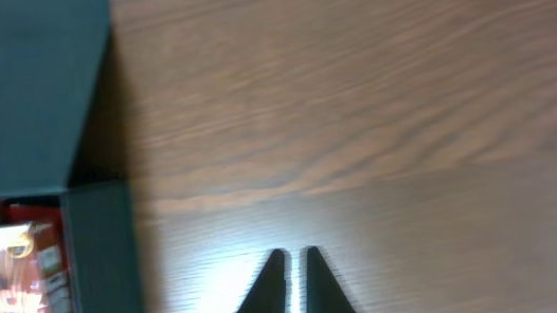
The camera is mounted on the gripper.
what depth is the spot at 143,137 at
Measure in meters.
0.357 m
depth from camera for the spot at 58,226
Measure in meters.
0.330 m
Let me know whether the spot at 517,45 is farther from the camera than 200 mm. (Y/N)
Y
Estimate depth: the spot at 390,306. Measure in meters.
0.314 m
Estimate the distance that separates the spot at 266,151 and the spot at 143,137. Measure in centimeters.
13.1 cm
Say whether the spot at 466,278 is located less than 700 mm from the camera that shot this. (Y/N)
Y
